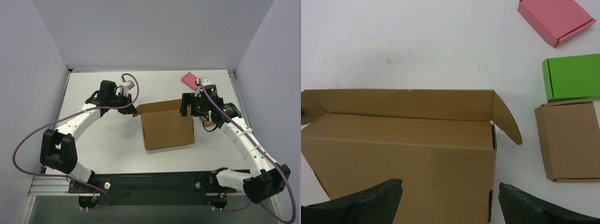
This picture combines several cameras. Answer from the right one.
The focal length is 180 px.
### I want to know how far the pink block near (556, 18) is from the camera. Report lengths in cm. A rough figure will do.
35 centimetres

### I want to know how far pixel (357, 100) is from the camera. Report lengths in cm. A rough figure will do.
25 centimetres

### I want to know how far the green block near (572, 77) is from the camera. Report lengths in cm. A rough figure will do.
32 centimetres

### I want to know how far the small brown block near (569, 140) is from the camera. Report lengths in cm. A rough figure will do.
29 centimetres

### I want to know how far the box near (399, 154) is from the camera. Report lengths in cm. A rough figure will do.
21 centimetres

### I want to know how far pixel (383, 45) is from the camera. Report lengths in cm. A rough figure will do.
45 centimetres

### Estimate the camera's range to pixel (366, 72). Report lengths in cm. A rough figure will do.
44 centimetres

